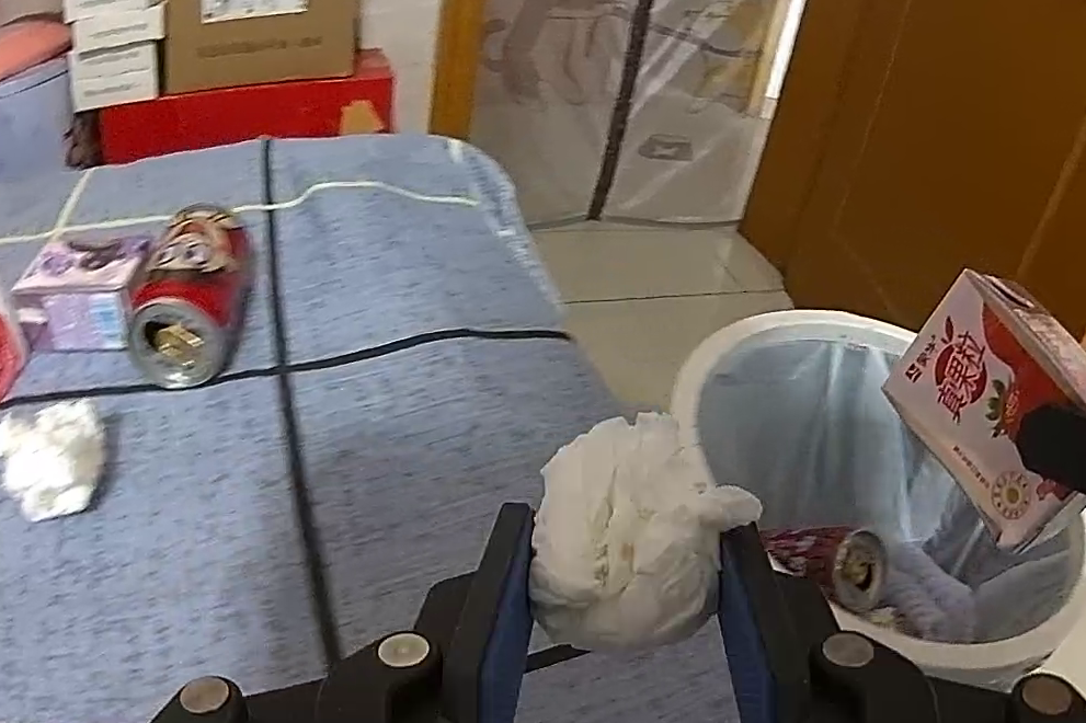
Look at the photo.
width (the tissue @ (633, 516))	3.0 centimetres
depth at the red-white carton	17.1 centimetres
